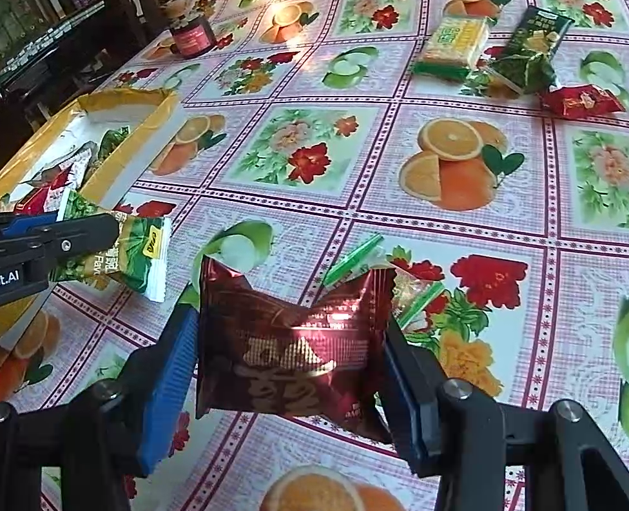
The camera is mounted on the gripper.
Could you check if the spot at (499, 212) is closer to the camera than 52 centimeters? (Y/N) Y
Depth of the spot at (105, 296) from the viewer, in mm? about 250 millimeters
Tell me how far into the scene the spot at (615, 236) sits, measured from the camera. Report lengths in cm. about 17.7 centimeters
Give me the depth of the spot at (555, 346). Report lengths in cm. about 15.8 centimeters
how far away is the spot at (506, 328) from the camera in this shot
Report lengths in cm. about 17.2 centimeters
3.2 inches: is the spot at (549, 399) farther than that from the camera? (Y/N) Y
